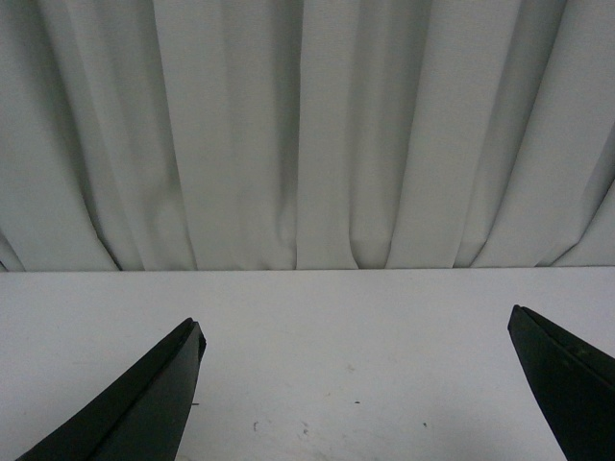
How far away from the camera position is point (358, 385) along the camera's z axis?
394mm

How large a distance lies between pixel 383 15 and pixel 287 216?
0.26 m

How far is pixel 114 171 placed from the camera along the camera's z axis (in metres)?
0.46

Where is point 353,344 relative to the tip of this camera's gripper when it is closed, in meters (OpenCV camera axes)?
(0.045, 0.105, 0.344)

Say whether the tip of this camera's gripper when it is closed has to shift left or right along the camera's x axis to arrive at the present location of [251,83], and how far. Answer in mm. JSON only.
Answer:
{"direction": "left", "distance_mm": 67}

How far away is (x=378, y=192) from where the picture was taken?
0.48m

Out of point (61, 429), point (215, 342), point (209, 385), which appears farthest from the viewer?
point (215, 342)

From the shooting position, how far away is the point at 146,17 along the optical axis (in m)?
0.38

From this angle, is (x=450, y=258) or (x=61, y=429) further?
(x=450, y=258)

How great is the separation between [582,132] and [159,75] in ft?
1.52

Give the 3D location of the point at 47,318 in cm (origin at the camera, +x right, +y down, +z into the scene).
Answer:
(-33.9, 10.9, 49.3)

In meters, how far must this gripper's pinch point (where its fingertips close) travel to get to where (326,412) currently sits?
0.31

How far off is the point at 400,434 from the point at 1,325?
0.50 meters

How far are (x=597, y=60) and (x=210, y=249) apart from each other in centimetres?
49.2

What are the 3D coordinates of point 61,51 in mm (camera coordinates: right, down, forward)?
(-270, -201, 415)

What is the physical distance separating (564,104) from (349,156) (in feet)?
0.76

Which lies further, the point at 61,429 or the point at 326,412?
the point at 326,412

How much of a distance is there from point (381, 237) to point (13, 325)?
0.49 meters

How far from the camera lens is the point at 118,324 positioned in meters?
0.48

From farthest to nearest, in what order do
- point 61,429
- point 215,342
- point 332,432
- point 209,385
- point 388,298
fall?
point 388,298 → point 215,342 → point 209,385 → point 332,432 → point 61,429

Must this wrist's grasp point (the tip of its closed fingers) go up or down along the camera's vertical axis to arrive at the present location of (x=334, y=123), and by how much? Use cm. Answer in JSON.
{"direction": "up", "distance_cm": 14.1}

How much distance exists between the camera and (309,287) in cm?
53.6

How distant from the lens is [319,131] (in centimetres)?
41.2

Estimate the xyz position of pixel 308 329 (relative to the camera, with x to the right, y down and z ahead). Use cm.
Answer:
(0.1, 11.6, 46.6)

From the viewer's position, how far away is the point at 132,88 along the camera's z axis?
412 mm

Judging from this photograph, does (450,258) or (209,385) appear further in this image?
(450,258)

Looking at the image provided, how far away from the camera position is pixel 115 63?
392 millimetres
